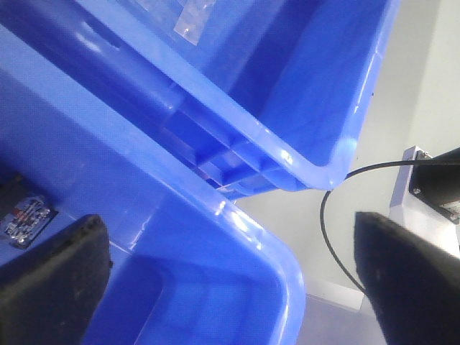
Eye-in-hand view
Left or right: which way must the jaws travel to line up with the blue crate at (200, 276)? Answer in a sentence. Answer: Aligning the TCP with the blue crate at (200, 276) requires a shift to the left.
how far do the fingers have to go forward to get to the blue crate at (200, 276)
Answer in a sentence. Answer: The forward distance from the fingertips along the approach axis to the blue crate at (200, 276) is 112 mm.
how far is the blue crate at (200, 276) off the gripper line vertically in the hand cam
Answer in a sentence. Answer: In the gripper frame, the blue crate at (200, 276)'s up/down displacement from the approach line is 97 mm down.
